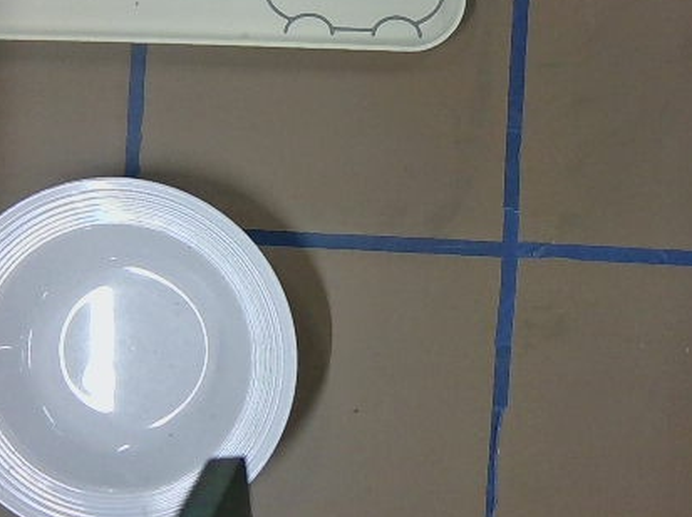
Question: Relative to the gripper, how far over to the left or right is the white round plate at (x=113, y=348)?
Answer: Left by 8.3 in.

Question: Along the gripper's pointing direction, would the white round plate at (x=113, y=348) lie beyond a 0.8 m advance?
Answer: No.

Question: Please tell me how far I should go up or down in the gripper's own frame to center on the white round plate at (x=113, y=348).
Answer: Down by 3.2 in.

